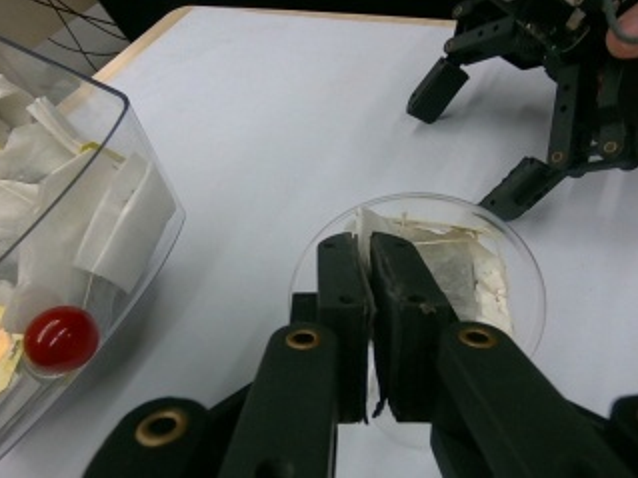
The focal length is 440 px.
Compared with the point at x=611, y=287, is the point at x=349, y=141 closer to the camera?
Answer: no
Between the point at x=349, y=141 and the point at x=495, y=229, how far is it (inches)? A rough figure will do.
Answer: 5 inches
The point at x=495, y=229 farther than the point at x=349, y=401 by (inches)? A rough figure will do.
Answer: 6 inches
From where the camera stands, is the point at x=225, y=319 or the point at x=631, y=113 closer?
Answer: the point at x=631, y=113
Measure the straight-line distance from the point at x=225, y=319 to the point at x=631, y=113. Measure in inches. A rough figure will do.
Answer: 9 inches
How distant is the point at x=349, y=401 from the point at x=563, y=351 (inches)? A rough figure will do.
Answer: 6 inches
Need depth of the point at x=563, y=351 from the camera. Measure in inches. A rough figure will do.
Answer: 8 inches
